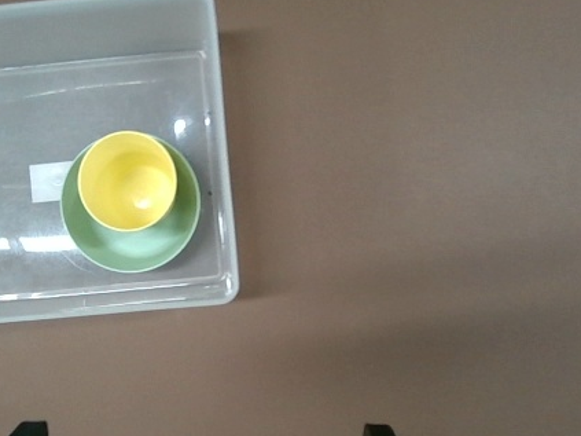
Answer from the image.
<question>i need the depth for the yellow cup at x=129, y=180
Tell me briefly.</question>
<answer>The depth of the yellow cup at x=129, y=180 is 43.1 cm.</answer>
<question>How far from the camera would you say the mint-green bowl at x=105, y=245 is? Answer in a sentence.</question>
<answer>Along the camera's viewing axis, the mint-green bowl at x=105, y=245 is 47.0 cm out.</answer>
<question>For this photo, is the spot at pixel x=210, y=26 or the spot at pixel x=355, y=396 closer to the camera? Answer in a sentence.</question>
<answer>Comparing the spot at pixel x=210, y=26 and the spot at pixel x=355, y=396, the smaller distance from the camera belongs to the spot at pixel x=210, y=26.</answer>
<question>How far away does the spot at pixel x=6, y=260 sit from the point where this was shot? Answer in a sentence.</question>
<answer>The spot at pixel x=6, y=260 is at a depth of 47.5 cm.</answer>
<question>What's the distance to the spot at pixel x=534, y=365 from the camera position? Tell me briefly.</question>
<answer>The depth of the spot at pixel x=534, y=365 is 51.7 cm.</answer>
